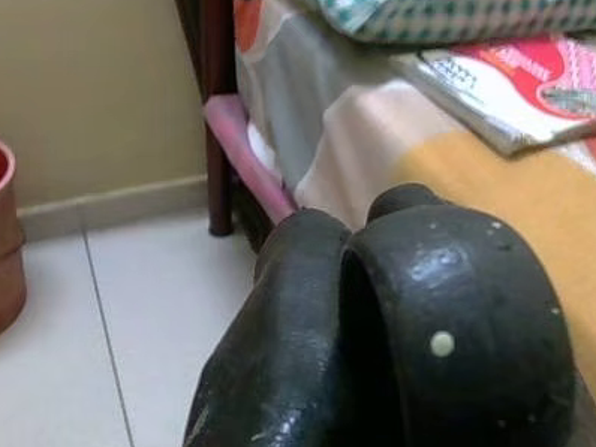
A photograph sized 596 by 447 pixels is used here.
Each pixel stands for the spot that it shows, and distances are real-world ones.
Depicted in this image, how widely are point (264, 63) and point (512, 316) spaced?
82.7cm

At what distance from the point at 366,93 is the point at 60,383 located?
2.281 feet

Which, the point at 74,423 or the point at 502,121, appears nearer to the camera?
the point at 502,121

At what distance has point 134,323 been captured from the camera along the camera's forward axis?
1.113m

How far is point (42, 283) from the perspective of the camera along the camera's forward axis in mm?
1179

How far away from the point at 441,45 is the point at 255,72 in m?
0.298

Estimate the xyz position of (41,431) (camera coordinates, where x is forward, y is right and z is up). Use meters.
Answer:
(0.946, -0.378, -0.306)

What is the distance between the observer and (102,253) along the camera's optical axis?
4.101 ft

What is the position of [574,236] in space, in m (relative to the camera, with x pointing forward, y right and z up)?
(0.482, 0.219, -0.010)

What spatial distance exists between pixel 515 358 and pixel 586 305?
414mm

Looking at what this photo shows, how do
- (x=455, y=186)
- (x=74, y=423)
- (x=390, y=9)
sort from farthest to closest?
1. (x=74, y=423)
2. (x=390, y=9)
3. (x=455, y=186)

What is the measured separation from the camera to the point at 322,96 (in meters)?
0.711

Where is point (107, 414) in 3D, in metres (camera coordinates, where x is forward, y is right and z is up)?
(0.971, -0.290, -0.291)

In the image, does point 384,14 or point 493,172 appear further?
point 384,14

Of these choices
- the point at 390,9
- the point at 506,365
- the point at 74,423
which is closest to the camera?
the point at 506,365

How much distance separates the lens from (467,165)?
1.815ft

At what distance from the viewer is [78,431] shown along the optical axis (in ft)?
3.110

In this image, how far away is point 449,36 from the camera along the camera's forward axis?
69.5cm

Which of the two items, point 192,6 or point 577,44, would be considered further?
point 192,6

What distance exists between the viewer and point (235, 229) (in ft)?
4.294

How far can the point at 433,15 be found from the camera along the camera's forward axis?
66.5 cm

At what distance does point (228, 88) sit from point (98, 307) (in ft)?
1.502

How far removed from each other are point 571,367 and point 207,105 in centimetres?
103.0
